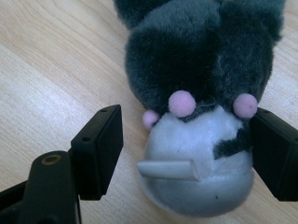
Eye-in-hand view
What distance separates the grey-and-white plush toy at (200, 93) from the camera in mm? Return JSON.
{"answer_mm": 82}

Report the point-to-point distance between the grey-and-white plush toy at (200, 93) and point (282, 64). In mm, please. Return JSON.
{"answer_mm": 76}

Give me the depth of point (87, 145). In mm, please. Return JSON.
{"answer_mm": 69}

Who is nearer to the camera, point (226, 135) or point (120, 205)? Return JSON.
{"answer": "point (226, 135)"}

